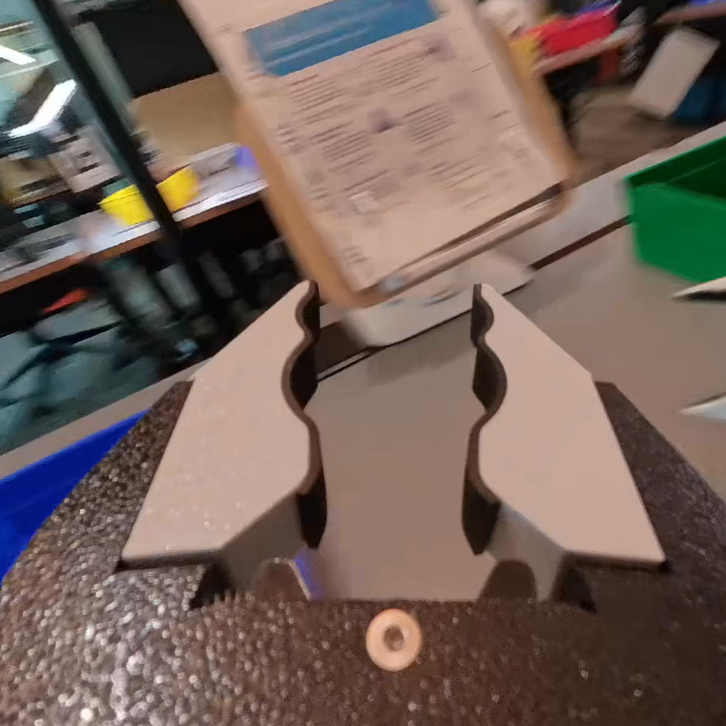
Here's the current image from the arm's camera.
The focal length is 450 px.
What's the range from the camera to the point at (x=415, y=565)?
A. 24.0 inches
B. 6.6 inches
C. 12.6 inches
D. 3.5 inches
C
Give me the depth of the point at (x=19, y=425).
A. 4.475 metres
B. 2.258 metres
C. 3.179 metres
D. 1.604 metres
B
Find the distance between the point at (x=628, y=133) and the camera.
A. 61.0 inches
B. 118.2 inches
B
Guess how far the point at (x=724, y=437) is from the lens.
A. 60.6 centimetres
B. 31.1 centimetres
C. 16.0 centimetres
B
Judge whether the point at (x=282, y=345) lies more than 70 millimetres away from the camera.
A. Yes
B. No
A
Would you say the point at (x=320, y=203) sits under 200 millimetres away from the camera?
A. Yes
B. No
B
